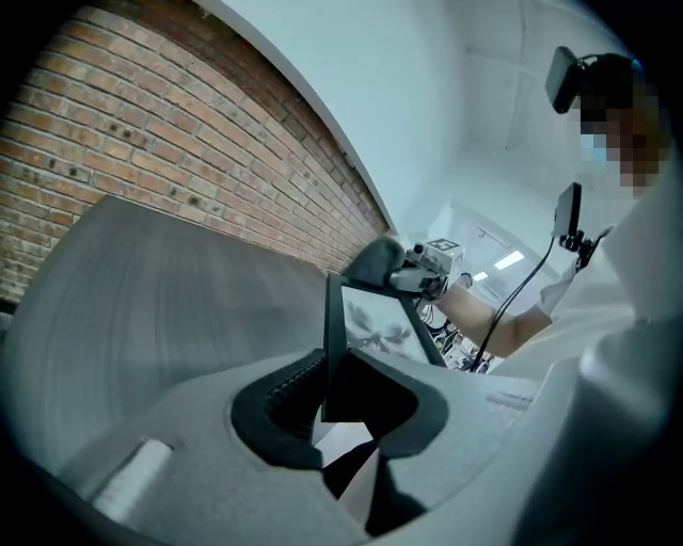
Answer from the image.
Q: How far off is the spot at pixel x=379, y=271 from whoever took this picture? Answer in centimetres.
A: 22.0
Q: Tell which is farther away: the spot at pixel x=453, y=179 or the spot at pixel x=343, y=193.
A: spot at pixel x=453, y=179
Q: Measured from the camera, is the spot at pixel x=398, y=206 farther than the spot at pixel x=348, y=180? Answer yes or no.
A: Yes.
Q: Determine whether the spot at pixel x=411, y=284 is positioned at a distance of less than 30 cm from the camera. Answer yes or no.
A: Yes.
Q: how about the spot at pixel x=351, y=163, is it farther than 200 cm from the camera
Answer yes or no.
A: No.
